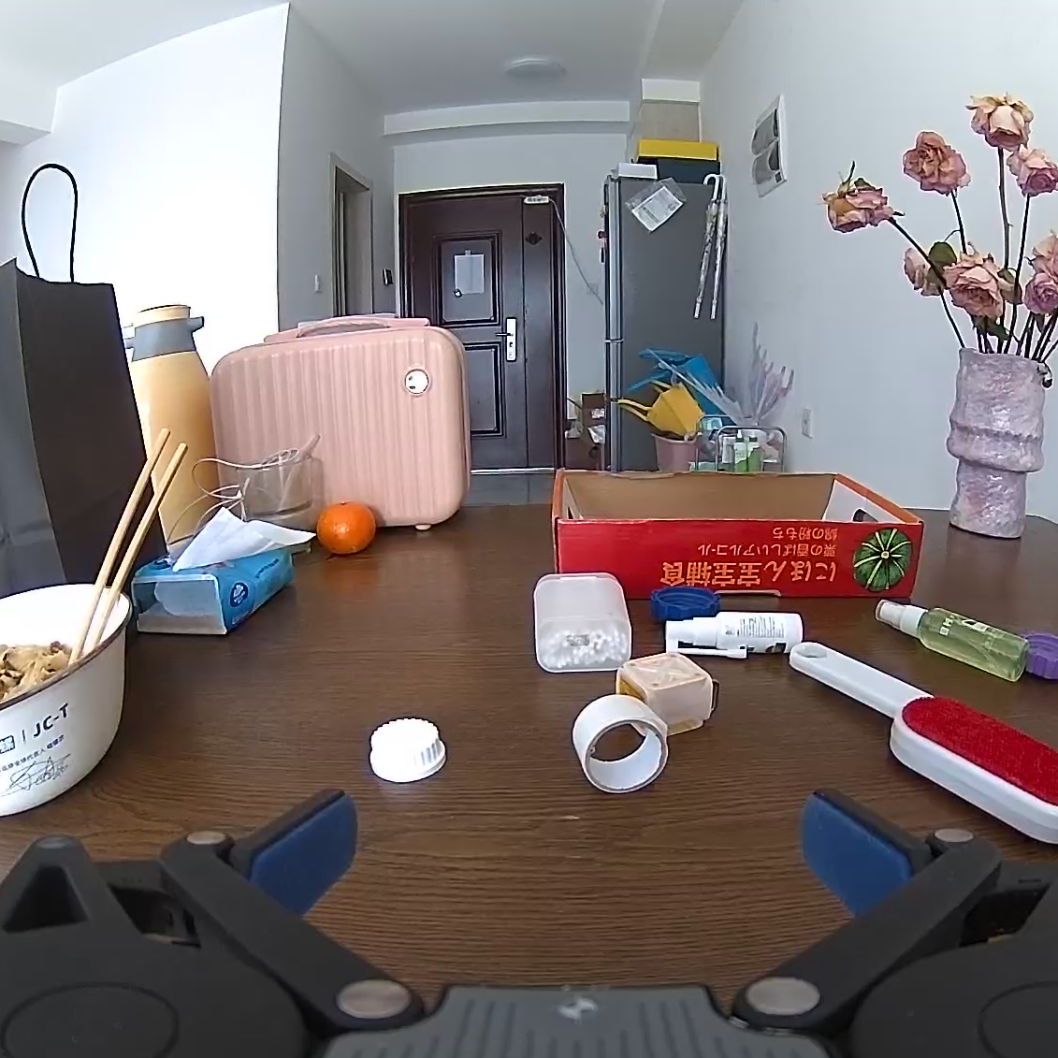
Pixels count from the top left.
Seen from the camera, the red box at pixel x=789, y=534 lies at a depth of 57.3 centimetres.
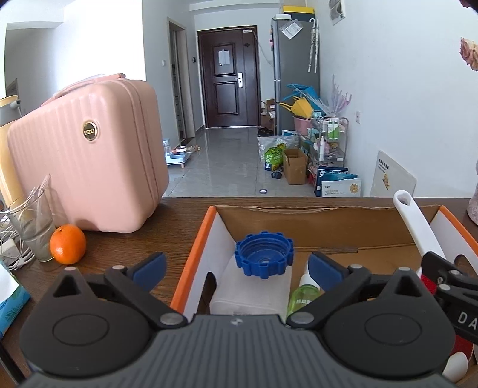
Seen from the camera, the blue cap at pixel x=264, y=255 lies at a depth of 20.1 centimetres.
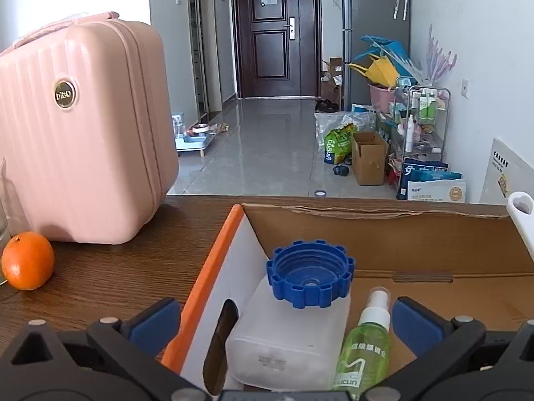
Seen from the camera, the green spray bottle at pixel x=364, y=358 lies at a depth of 18.3 centimetres.
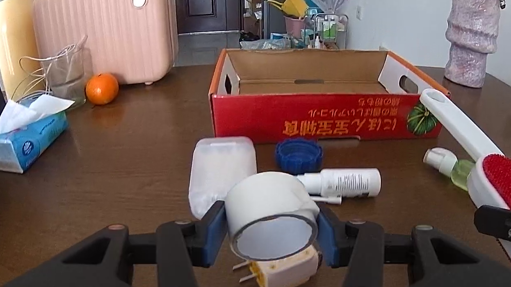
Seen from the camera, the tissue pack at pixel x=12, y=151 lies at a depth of 30.3 centimetres.
